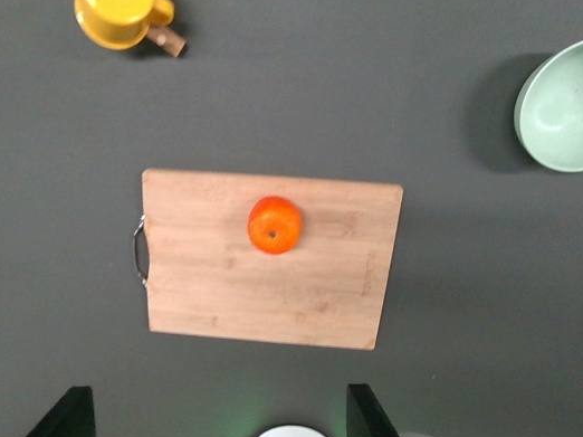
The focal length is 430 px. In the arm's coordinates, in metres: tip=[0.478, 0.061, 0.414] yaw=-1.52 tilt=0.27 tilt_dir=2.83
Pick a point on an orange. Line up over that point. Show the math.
Orange: pixel (274, 219)
Where the gripper would land: (271, 189)
Gap right in the image ≈ 0.005 m
Gap up in the image ≈ -0.024 m
Image right, in the arm's axes = (cos(yaw), sin(yaw)) = (cos(-1.52), sin(-1.52)) = (0.051, -0.999)
Image up, in the arm's axes = (-sin(yaw), cos(yaw)) = (0.999, 0.051)
Move = gap right * image right + gap up * image up = 0.005 * (0.051, -0.999) + (-0.024) * (0.999, 0.051) = (-0.024, -0.006) m
Target = tip + move = (0.478, 0.061) + (-0.024, -0.006) = (0.454, 0.055) m
Distance to move = sqrt((-0.024)^2 + (-0.006)^2) = 0.025 m
Lined up before moving (within 0.02 m)? 0.025 >= 0.02, so no
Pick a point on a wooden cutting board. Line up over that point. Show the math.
Wooden cutting board: pixel (316, 294)
Where the gripper would land: (271, 189)
Gap right in the image ≈ 0.061 m
Gap up in the image ≈ -0.147 m
Image right, in the arm's axes = (cos(yaw), sin(yaw)) = (cos(-1.52), sin(-1.52)) = (0.051, -0.999)
Image up, in the arm's axes = (-sin(yaw), cos(yaw)) = (0.999, 0.051)
Move = gap right * image right + gap up * image up = 0.061 * (0.051, -0.999) + (-0.147) * (0.999, 0.051) = (-0.144, -0.068) m
Target = tip + move = (0.478, 0.061) + (-0.144, -0.068) = (0.334, -0.007) m
Distance to move = sqrt((-0.144)^2 + (-0.068)^2) = 0.159 m
Lined up before moving (within 0.02 m)? 0.159 >= 0.02, so no
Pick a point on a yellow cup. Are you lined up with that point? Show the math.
Yellow cup: pixel (115, 7)
Where the gripper would land: (271, 189)
Gap right in the image ≈ -0.140 m
Gap up in the image ≈ 0.195 m
Image right, in the arm's axes = (cos(yaw), sin(yaw)) = (cos(-1.52), sin(-1.52)) = (0.051, -0.999)
Image up, in the arm's axes = (-sin(yaw), cos(yaw)) = (0.999, 0.051)
Move = gap right * image right + gap up * image up = -0.140 * (0.051, -0.999) + 0.195 * (0.999, 0.051) = (0.188, 0.150) m
Target = tip + move = (0.478, 0.061) + (0.188, 0.150) = (0.666, 0.211) m
Distance to move = sqrt(0.188^2 + 0.150^2) = 0.241 m
Lined up (within 0.02 m)? 0.241 >= 0.02, so no
